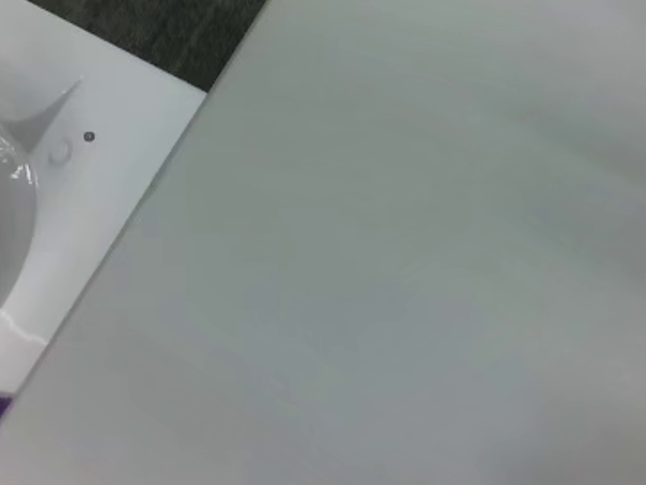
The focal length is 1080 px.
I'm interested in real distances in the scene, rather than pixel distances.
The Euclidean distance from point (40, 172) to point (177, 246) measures 501 mm.
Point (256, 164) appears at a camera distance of 223 mm.
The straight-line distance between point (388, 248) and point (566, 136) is 45 mm.
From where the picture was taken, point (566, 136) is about 223 mm away.
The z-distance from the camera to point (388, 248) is 218 mm.
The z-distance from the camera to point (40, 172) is 695 mm.
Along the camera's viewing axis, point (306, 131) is 225 mm out.
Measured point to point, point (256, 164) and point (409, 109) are 34 mm apart.
